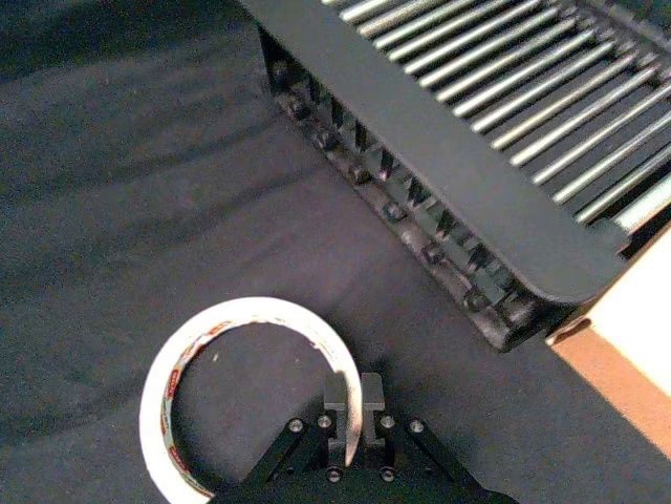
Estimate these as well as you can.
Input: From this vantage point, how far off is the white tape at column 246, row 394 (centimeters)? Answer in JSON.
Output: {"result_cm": 19.7}
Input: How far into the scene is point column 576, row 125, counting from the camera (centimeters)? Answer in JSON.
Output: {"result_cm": 24.9}
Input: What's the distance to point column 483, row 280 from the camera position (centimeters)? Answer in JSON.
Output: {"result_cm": 19.6}
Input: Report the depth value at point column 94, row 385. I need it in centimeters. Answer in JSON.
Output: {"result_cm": 20.1}
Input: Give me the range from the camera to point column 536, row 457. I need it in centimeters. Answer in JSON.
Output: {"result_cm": 18.0}
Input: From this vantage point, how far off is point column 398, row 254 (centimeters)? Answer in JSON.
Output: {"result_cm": 22.8}
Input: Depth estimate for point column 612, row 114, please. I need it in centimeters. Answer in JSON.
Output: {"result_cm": 26.5}
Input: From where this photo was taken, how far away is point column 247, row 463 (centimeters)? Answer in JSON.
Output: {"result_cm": 18.3}
